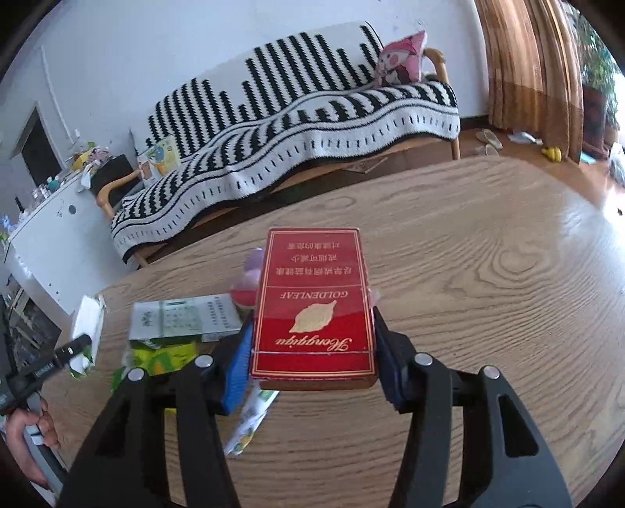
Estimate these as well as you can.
depth to the grey-green flat box at pixel [183, 320]	18.0 centimetres
the red cigarette pack at pixel [312, 301] range from camera	12.6 centimetres
the spot at [149, 262] distance from lens	105.9 centimetres
straight-line distance the red cigarette pack at pixel [312, 301] to the grey-green flat box at pixel [183, 320]	12.8 centimetres
the spot at [446, 128] distance to camera	71.7 centimetres
nearest to cam (the spot at [331, 237]|the spot at [462, 375])	the spot at [462, 375]
